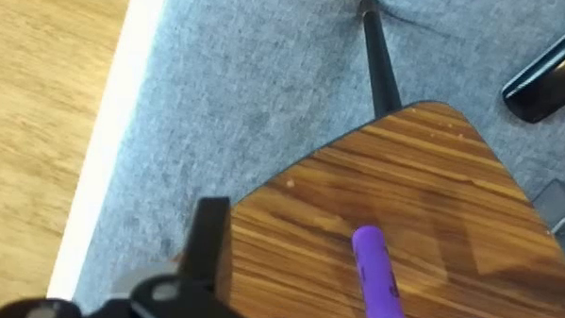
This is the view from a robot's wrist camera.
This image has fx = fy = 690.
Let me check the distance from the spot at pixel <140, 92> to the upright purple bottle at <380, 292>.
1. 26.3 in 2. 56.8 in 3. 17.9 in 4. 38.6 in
1

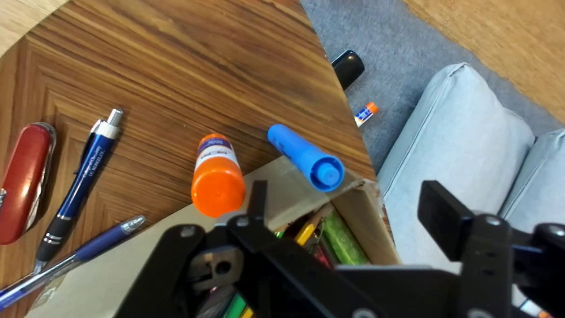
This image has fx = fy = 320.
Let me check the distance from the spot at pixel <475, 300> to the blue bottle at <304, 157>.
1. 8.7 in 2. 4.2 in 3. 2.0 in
2

